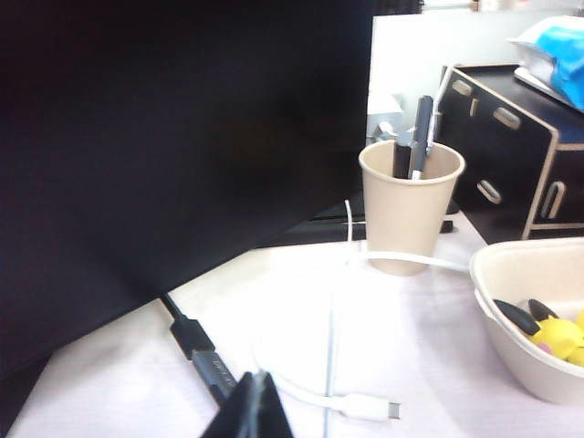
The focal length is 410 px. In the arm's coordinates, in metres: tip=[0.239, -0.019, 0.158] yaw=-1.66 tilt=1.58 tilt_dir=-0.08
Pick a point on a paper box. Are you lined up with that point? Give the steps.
Paper box: pixel (511, 275)
Spot straight below the gripper: below the image
Gap right in the image: about 0.152 m
Gap up in the image: about 0.174 m
Image right, in the arm's axes = (cos(yaw), sin(yaw)) = (cos(-1.66), sin(-1.66)) = (-0.089, -0.996)
Image up, in the arm's axes = (-sin(yaw), cos(yaw)) = (0.996, -0.089)
Move = gap right * image right + gap up * image up = 0.152 * (-0.089, -0.996) + 0.174 * (0.996, -0.089) = (0.160, -0.167) m
Goal = tip + move = (0.239, -0.019) + (0.160, -0.167) = (0.399, -0.186) m
Length of the move = sqrt(0.160^2 + (-0.167)^2) = 0.231 m
Lined up (within 0.02 m)? 0.231 >= 0.02, so no
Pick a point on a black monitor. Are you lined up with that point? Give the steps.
Black monitor: pixel (165, 137)
Spot straight below the gripper: below the image
Gap right in the image: about -0.062 m
Gap up in the image: about 0.143 m
Image right, in the arm's axes = (cos(yaw), sin(yaw)) = (cos(-1.66), sin(-1.66)) = (-0.089, -0.996)
Image up, in the arm's axes = (-sin(yaw), cos(yaw)) = (0.996, -0.089)
Move = gap right * image right + gap up * image up = -0.062 * (-0.089, -0.996) + 0.143 * (0.996, -0.089) = (0.148, 0.049) m
Goal = tip + move = (0.239, -0.019) + (0.148, 0.049) = (0.387, 0.030) m
Length of the move = sqrt(0.148^2 + 0.049^2) = 0.156 m
Lined up (within 0.02 m)? 0.156 >= 0.02, so no
